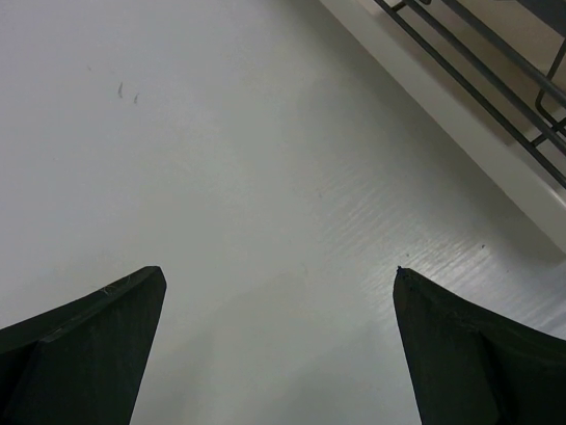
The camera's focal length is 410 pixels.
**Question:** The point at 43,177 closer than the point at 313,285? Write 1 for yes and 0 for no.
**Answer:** 0

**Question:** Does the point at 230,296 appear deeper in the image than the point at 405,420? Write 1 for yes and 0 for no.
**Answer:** 1

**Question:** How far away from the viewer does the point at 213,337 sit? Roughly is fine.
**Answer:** 10 in

